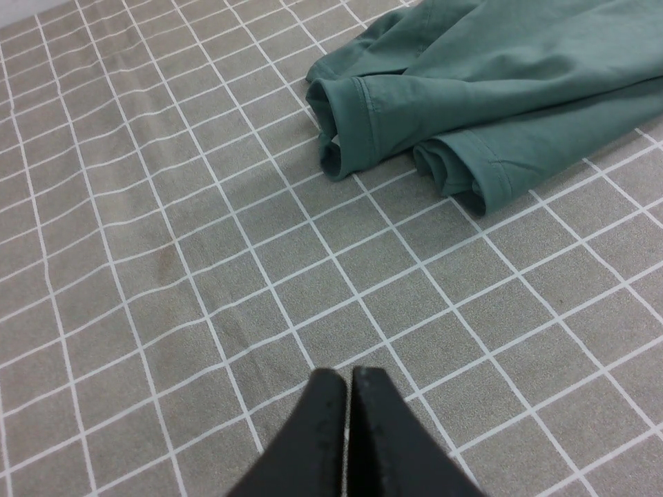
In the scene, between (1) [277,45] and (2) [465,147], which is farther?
(1) [277,45]

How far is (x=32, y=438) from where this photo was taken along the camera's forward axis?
38.3 centimetres

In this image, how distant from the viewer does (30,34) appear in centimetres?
68.8

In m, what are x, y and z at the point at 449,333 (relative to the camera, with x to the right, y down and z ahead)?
(0.071, 0.052, 0.377)

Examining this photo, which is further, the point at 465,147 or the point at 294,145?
the point at 294,145

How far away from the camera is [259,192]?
0.479 meters

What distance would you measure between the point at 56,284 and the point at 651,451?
1.301ft

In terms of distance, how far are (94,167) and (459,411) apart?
1.194ft

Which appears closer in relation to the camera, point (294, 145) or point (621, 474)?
point (621, 474)

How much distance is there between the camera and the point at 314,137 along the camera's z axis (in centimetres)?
50.7

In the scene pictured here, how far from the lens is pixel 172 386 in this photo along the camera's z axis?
38.8cm

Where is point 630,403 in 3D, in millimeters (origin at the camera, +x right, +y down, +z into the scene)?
(161, 84, 336)

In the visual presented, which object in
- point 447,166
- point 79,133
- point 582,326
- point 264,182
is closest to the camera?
point 582,326

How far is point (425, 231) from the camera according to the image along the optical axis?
429 mm

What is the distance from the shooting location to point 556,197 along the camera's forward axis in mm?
430

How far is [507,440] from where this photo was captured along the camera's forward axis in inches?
13.13

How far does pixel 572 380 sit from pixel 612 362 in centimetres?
2.5

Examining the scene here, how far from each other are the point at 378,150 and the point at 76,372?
0.825 ft

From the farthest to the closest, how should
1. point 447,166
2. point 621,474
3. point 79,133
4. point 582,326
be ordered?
1. point 79,133
2. point 447,166
3. point 582,326
4. point 621,474

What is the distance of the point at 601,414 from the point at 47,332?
35.6 cm

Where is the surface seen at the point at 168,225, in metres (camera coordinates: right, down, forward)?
(-0.123, -0.018, 0.475)

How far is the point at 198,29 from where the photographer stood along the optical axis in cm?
63.9
